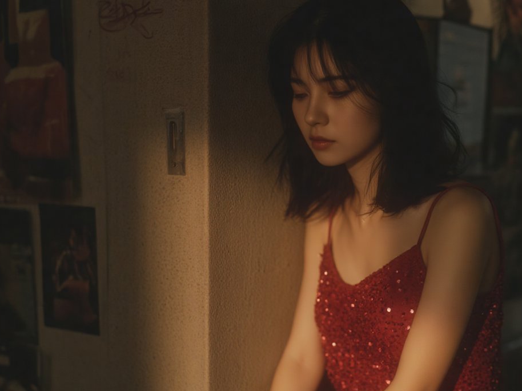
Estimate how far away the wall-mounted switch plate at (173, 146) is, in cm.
126.4
